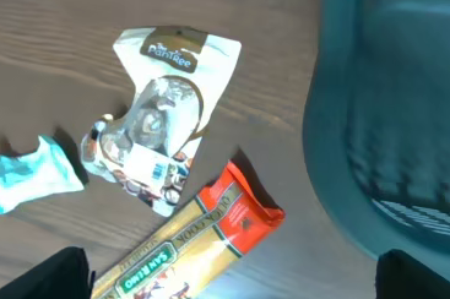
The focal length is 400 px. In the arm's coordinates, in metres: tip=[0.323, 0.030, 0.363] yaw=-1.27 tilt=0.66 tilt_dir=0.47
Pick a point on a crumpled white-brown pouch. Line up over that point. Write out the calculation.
Crumpled white-brown pouch: pixel (163, 103)
Spot straight below the gripper: (273, 219)
Error right in the picture ~ -0.130 m
Error up in the picture ~ 0.136 m
Picture right, in the arm's axes = (cos(yaw), sin(yaw)) = (cos(-1.27), sin(-1.27)) = (0.296, -0.955)
Picture up, in the arm's axes = (-sin(yaw), cos(yaw)) = (0.955, 0.296)
Move = error right * picture right + error up * picture up = -0.130 * (0.296, -0.955) + 0.136 * (0.955, 0.296) = (0.091, 0.164) m
Target = tip + move = (0.323, 0.030) + (0.091, 0.164) = (0.414, 0.194) m
Length of the move = sqrt(0.091**2 + 0.164**2) = 0.188 m
Lined up before the move (within 0.02 m)? 0.188 >= 0.02, so no
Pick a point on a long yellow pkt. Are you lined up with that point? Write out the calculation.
Long yellow pkt: pixel (193, 264)
Spot straight below the gripper: (273, 219)
Error right in the picture ~ -0.087 m
Error up in the picture ~ -0.048 m
Picture right, in the arm's axes = (cos(yaw), sin(yaw)) = (cos(-1.27), sin(-1.27)) = (0.296, -0.955)
Picture up, in the arm's axes = (-sin(yaw), cos(yaw)) = (0.955, 0.296)
Move = error right * picture right + error up * picture up = -0.087 * (0.296, -0.955) + (-0.048) * (0.955, 0.296) = (-0.072, 0.069) m
Target = tip + move = (0.323, 0.030) + (-0.072, 0.069) = (0.251, 0.099) m
Length of the move = sqrt((-0.072)**2 + 0.069**2) = 0.100 m
Lined up (within 0.02 m)? 0.100 >= 0.02, so no
